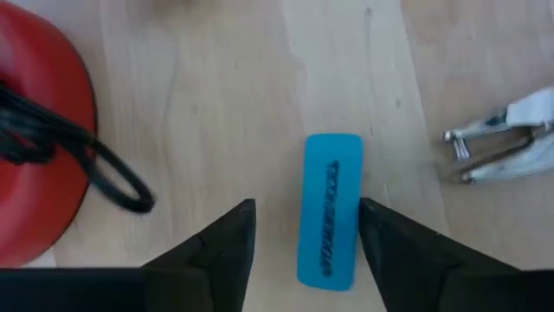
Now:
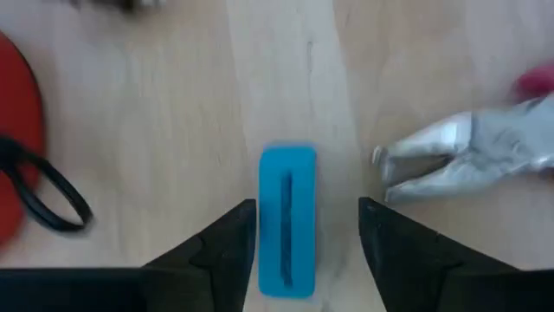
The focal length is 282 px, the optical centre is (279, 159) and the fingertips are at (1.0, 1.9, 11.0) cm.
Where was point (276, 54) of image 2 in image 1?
[332, 27]
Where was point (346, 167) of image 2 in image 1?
[411, 147]
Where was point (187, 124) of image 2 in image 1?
[238, 106]
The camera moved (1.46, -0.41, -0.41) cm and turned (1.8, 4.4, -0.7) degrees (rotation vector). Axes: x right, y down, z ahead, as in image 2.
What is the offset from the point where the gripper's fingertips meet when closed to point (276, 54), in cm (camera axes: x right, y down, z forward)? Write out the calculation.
Match in image 1: (332, 27)
Lens distortion: small
Without the rotation = (332, 27) rotated by (-1.8, -4.4, 0.7) degrees = (311, 40)
Disparity in x = 311 - 276 = 35 px
Pixels from centre = 311 - 279 = 32 px
Depth = (focal length · move right - pixels from centre · move ahead) / disparity = (282 · 1.46 - 32 · (-0.41)) / 35 = (411.72 - (-13.12)) / 35 = 424.84 / 35 = 12.1 cm
Right of the camera = (x - centre x) · depth / focal length = (276 - 279) · 12.1 / 282 = -0.1 cm
Down from the camera = (y - centre y) · depth / focal length = (54 - 159) · 12.1 / 282 = -4.5 cm
From the fingertips = (right, down, depth) - fingertips = (-0.1, -4.5, 12.1) - (1.0, 1.9, 11.0) = (-1.1, -6.4, 1.1) cm
Would the fingertips close on that exact spot? no
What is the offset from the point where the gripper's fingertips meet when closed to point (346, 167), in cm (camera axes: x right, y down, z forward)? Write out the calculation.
Match in image 1: (411, 147)
Lens distortion: small
Without the rotation = (411, 147) rotated by (-1.8, -4.4, 0.7) degrees = (385, 158)
Disparity in x = 385 - 346 = 39 px
Pixels from centre = 385 - 279 = 106 px
Depth = (focal length · move right - pixels from centre · move ahead) / disparity = (282 · 1.46 - 106 · (-0.41)) / 39 = (411.72 - (-43.46)) / 39 = 455.18 / 39 = 11.7 cm
Right of the camera = (x - centre x) · depth / focal length = (346 - 279) · 11.7 / 282 = 2.8 cm
Down from the camera = (y - centre y) · depth / focal length = (167 - 159) · 11.7 / 282 = 0.3 cm
From the fingertips = (right, down, depth) - fingertips = (2.8, 0.3, 11.7) - (1.0, 1.9, 11.0) = (1.8, -1.6, 0.7) cm
Would the fingertips close on that exact spot? maybe
